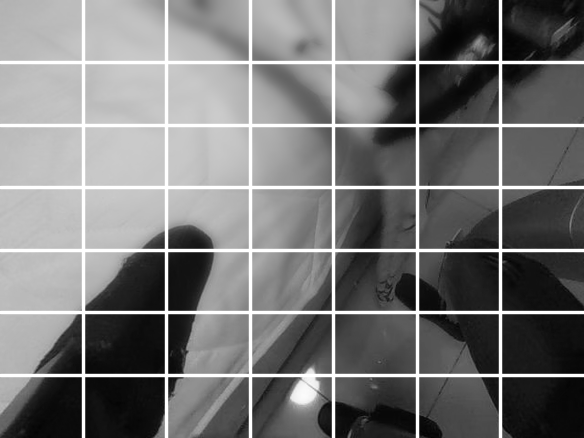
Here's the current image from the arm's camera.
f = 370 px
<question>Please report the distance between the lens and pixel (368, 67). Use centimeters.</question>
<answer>31.2 centimetres</answer>
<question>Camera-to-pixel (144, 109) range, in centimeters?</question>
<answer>30.3 centimetres</answer>
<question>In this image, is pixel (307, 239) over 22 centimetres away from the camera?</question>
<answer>yes</answer>
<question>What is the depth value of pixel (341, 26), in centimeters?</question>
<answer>31.0 centimetres</answer>
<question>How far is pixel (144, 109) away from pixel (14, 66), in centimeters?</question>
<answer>13.9 centimetres</answer>
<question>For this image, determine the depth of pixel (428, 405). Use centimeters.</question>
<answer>73.2 centimetres</answer>
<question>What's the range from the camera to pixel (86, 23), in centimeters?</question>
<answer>34.1 centimetres</answer>
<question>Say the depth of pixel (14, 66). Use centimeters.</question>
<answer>33.0 centimetres</answer>
